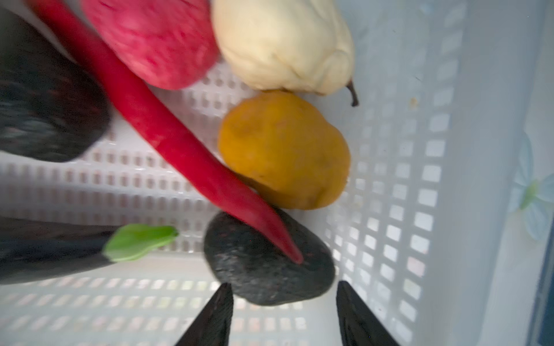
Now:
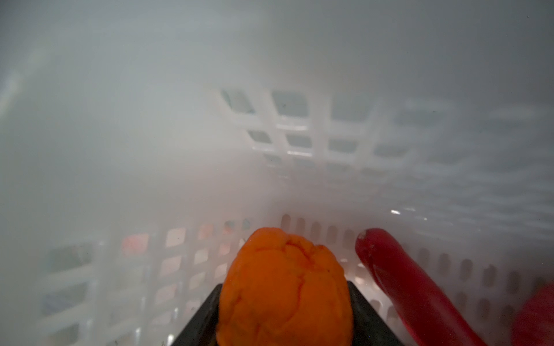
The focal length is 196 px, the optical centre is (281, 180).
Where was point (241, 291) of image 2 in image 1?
moved
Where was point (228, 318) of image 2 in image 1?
moved
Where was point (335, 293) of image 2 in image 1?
moved
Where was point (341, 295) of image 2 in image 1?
moved
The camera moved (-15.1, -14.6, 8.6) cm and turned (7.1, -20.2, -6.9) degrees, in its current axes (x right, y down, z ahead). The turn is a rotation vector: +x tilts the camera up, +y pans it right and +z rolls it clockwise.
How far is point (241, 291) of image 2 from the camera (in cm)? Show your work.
Same point in image 1: it moved, so can't triangulate
Depth by eye ≈ 7.1 cm
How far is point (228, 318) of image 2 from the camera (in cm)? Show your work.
Same point in image 1: it moved, so can't triangulate
Depth by eye ≈ 7.0 cm
